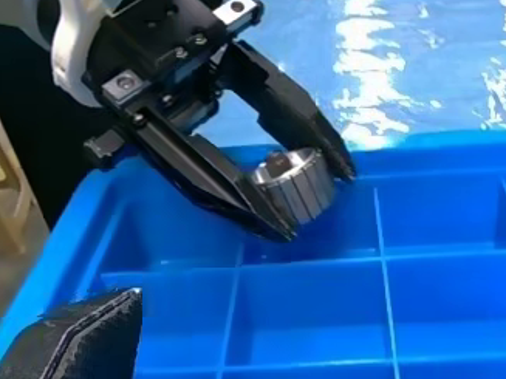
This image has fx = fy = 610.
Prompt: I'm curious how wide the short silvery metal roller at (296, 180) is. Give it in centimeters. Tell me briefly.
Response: 3.0 centimeters

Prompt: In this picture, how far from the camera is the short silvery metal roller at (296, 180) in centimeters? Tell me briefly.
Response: It's roughly 22.5 centimeters from the lens.

